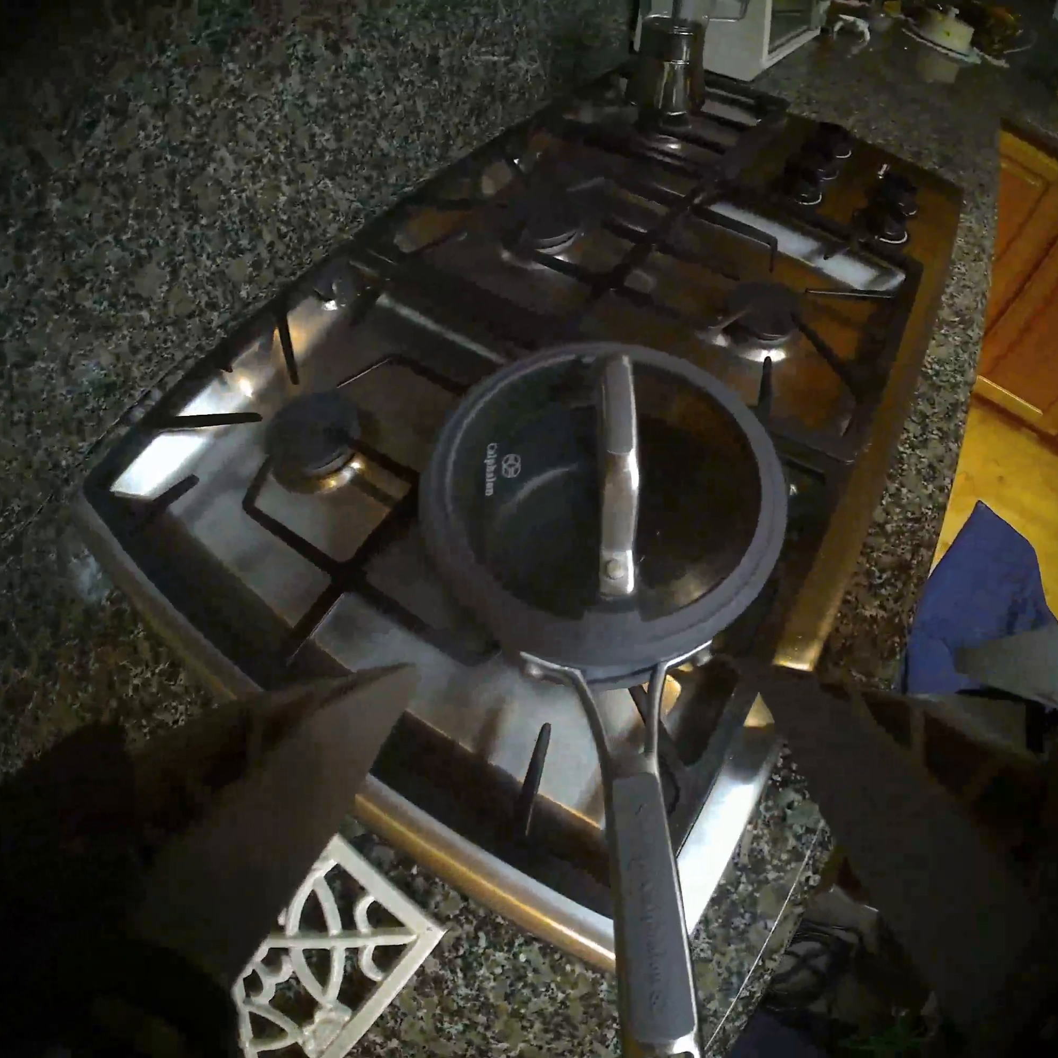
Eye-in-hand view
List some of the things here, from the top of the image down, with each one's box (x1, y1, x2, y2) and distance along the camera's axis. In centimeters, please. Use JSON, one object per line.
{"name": "stainless steel gas cooktop", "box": [78, 74, 959, 967], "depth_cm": 31.6}
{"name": "saucepan with glass lid", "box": [420, 342, 787, 1055], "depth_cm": 20.6}
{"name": "blue cloth", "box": [902, 501, 1058, 694], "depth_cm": 126.6}
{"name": "white metal trivet", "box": [232, 836, 445, 1058], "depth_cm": 22.9}

